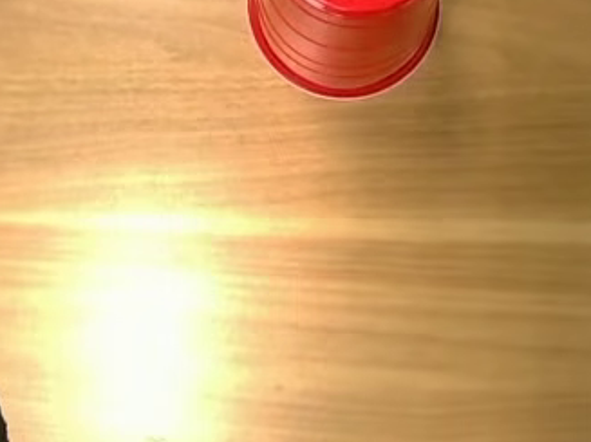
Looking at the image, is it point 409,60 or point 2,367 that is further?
point 2,367

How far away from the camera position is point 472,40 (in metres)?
0.350

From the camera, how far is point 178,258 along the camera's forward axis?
14.15 inches

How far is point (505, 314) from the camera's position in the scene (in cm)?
35.8

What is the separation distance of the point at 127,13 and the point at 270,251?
0.455ft

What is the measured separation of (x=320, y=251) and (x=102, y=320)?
11.5cm

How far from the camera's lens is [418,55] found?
1.128 ft

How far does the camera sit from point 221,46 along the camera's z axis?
0.352 meters

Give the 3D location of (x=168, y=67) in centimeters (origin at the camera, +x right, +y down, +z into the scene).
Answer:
(-6.3, -7.7, 35.4)

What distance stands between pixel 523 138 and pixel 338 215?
0.334 ft

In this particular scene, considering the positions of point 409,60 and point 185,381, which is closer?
point 409,60

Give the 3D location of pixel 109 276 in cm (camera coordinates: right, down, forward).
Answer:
(-9.3, 2.8, 36.1)

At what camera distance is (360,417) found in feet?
1.190

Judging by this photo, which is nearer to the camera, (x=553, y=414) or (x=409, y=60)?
(x=409, y=60)

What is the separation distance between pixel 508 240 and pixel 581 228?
1.50 inches

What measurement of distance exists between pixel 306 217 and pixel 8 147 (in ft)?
0.501

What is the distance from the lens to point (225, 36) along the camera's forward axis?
1.155 feet

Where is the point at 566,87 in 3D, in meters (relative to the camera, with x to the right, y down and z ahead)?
(0.138, -0.068, 0.351)

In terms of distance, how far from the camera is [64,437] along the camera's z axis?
14.41 inches

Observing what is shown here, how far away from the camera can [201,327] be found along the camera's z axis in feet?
1.185

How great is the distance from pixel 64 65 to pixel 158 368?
0.159 metres
